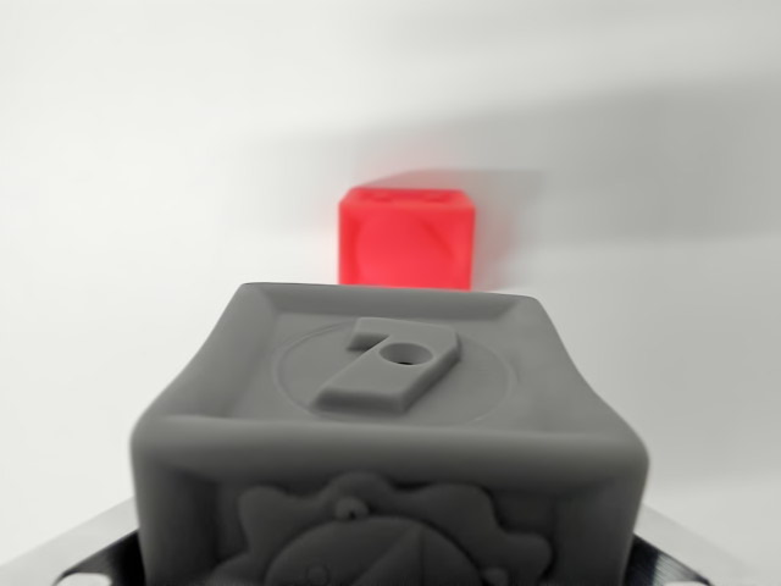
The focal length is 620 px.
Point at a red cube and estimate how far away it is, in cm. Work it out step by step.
Position in the image: (403, 237)
Edge pixels: (340, 235), (473, 239)
Size in pixels = sqrt((473 - 340)^2 + (239 - 235)^2) = 133 px
Actual size: about 5.3 cm
Distance from the camera = focal length * actual size / size in pixels = 620 * 5.3 / 133 = 24.7 cm
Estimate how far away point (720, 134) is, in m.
0.281
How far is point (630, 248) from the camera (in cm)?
29.7
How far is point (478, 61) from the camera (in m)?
0.274
